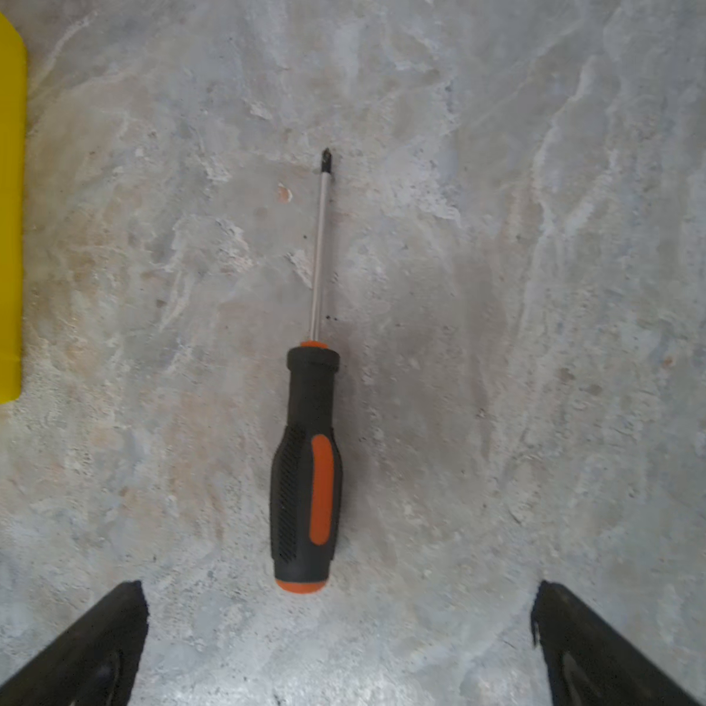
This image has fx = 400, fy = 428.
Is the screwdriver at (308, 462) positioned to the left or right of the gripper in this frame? Left, that's it.
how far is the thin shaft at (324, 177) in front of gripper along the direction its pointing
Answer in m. That'd be 0.165 m.
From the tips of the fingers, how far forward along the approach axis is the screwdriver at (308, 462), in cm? Estimated 6.8 cm.
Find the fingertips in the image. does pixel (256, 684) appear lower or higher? In the image, pixel (256, 684) appears lower than the fingertips.
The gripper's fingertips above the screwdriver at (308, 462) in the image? No.
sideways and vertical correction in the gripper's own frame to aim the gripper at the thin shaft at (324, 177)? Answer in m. It's 0.006 m left and 0.080 m up in the gripper's frame.
